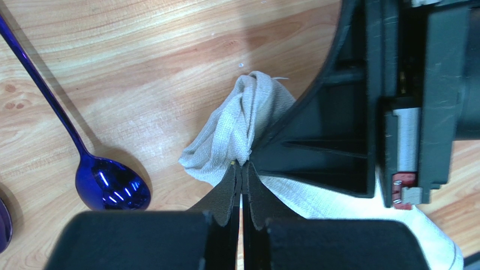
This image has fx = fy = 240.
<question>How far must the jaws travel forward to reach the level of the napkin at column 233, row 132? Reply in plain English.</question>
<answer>About 2 centimeters, forward only.</answer>
